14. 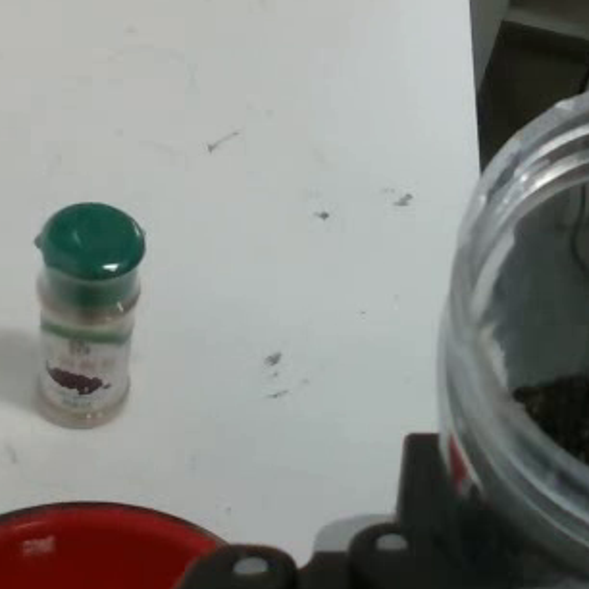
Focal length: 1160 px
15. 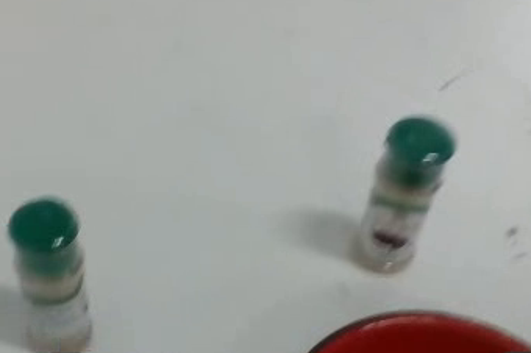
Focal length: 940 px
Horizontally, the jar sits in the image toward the right.
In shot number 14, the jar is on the left.
